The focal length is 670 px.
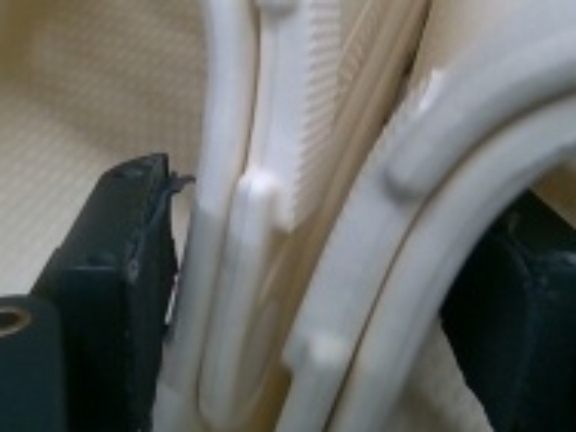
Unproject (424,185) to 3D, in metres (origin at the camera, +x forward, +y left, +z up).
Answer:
(0.057, -0.012, 0.003)

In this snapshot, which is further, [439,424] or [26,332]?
[439,424]

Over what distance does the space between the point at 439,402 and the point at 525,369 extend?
0.239 ft

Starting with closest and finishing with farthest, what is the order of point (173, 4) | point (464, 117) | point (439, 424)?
point (464, 117)
point (439, 424)
point (173, 4)

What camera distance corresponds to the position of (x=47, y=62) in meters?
0.19

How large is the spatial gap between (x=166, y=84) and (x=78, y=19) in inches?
1.48

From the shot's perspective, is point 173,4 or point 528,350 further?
point 173,4

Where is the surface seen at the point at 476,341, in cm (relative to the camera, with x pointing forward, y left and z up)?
(8.5, -2.3, -1.5)

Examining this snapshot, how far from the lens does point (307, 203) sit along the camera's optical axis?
0.294ft

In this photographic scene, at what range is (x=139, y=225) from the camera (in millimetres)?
79

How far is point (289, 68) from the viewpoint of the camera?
0.266 ft

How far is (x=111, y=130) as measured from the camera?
177 millimetres

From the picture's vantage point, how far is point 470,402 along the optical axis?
0.14 metres

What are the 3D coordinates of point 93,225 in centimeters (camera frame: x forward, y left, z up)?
(8.0, 2.4, -0.1)

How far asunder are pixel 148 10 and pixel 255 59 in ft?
0.39

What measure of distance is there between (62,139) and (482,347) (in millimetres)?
133

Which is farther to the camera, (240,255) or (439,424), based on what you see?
(439,424)

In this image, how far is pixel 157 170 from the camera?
0.312 ft

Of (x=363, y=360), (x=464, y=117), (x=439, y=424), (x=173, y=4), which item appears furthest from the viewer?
(x=173, y=4)

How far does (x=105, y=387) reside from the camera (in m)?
0.07

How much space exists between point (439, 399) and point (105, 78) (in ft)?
0.39

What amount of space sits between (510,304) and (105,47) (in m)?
0.15

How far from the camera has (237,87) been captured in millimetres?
83
